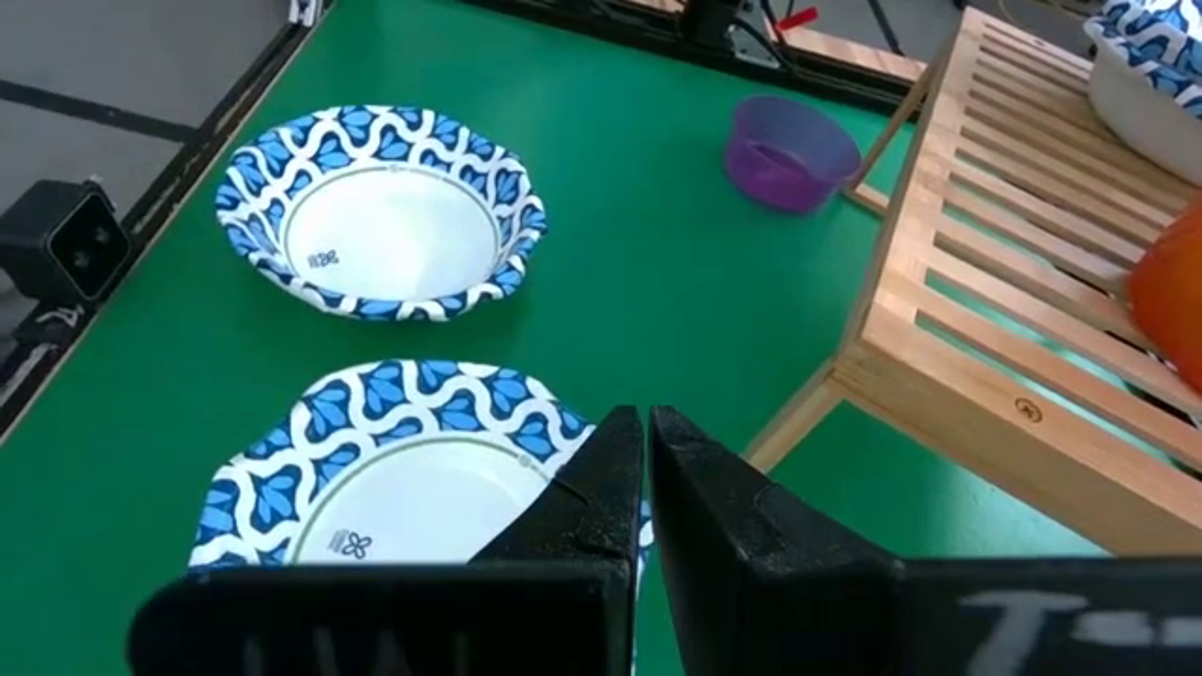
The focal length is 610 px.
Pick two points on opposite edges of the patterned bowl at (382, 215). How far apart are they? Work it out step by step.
Physical size ≈ 17.7 cm
Edges: (216, 213), (543, 213)
Size in pixels = 543 - 216 = 327 px
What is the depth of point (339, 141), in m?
0.40
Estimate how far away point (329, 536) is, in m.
0.27
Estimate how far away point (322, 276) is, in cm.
36.1
